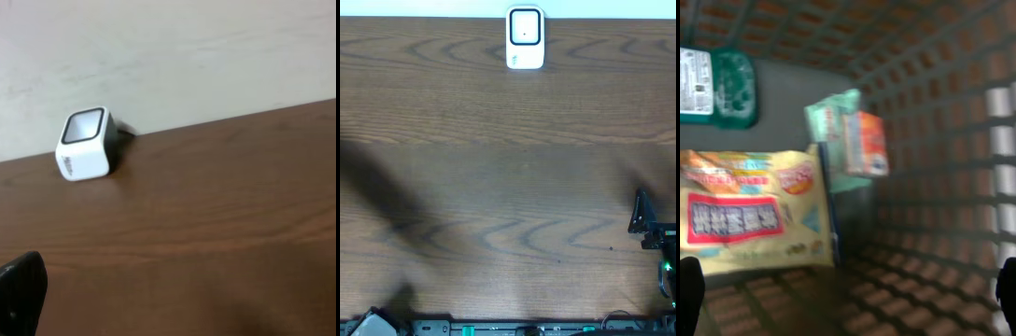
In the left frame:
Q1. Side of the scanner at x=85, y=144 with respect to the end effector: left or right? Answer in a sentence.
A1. To bring the tool in line with the scanner at x=85, y=144, nudge it left.

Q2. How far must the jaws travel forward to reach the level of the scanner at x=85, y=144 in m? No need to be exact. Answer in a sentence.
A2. Moving straight along its axis, the tool tip reaches the level of the scanner at x=85, y=144 after 0.38 m.

